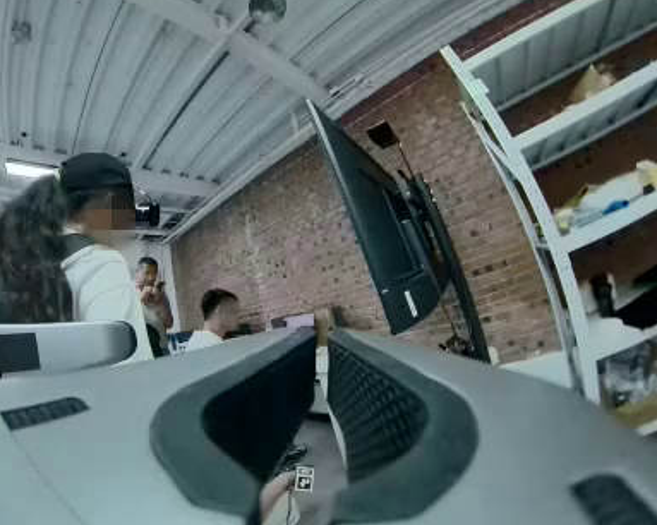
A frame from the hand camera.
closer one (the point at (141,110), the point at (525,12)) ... point at (525,12)
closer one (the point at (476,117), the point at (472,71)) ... point at (472,71)
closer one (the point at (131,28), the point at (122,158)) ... point at (131,28)
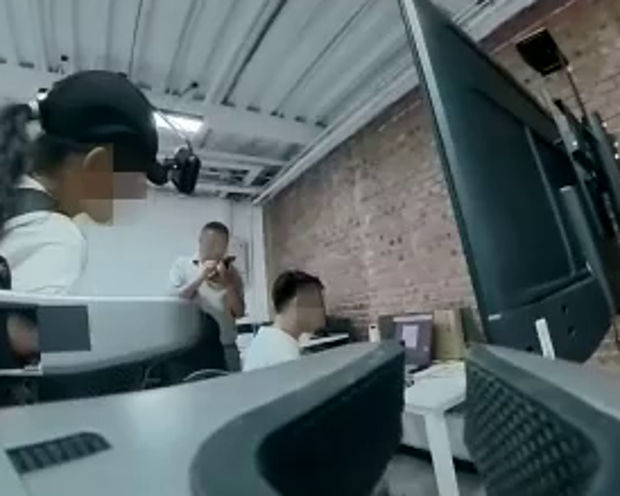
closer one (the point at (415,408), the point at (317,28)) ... point at (415,408)
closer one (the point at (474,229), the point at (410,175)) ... point at (474,229)
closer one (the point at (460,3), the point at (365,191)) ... point at (460,3)
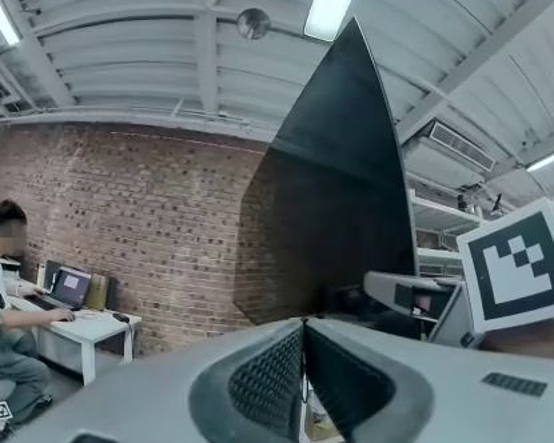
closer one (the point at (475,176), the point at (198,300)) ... point at (198,300)
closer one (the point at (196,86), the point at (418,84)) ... point at (418,84)
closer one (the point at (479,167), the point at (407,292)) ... point at (407,292)
